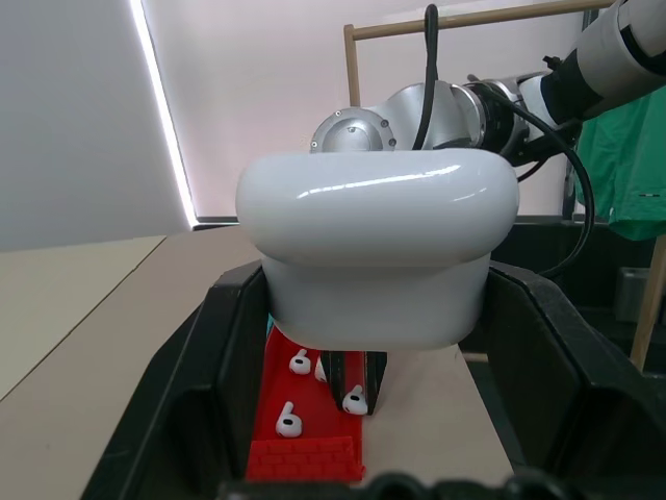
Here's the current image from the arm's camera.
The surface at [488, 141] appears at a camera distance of 31.6 centimetres.
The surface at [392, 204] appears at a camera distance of 7.3 centimetres.
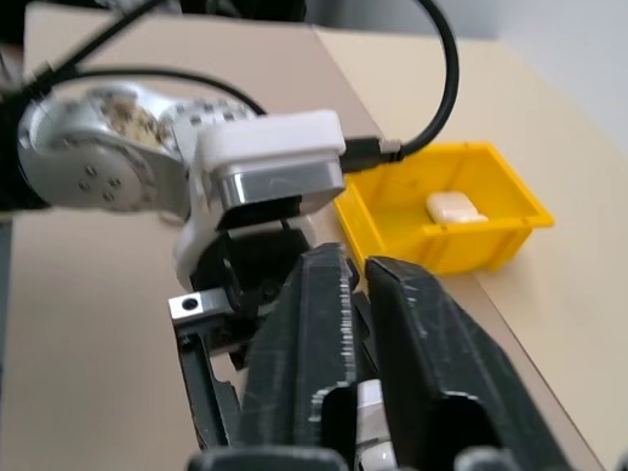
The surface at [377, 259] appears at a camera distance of 9.1 centimetres.
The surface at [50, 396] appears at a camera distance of 30.6 centimetres.
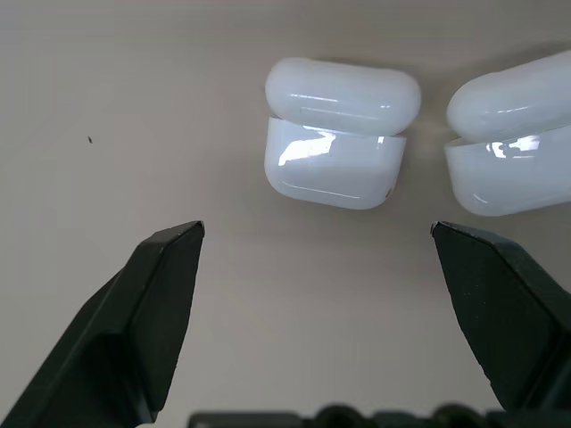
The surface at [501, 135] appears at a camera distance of 10.2 centimetres.
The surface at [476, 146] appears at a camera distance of 10.7 centimetres.
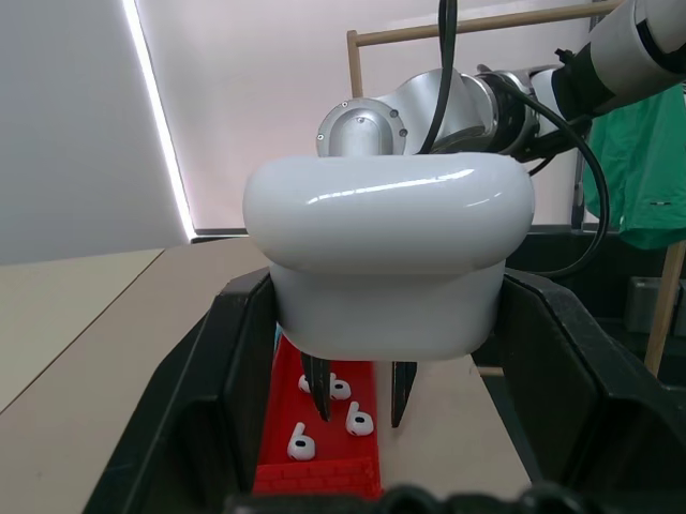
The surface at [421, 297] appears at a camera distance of 8.8 centimetres.
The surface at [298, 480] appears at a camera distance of 22.1 centimetres.
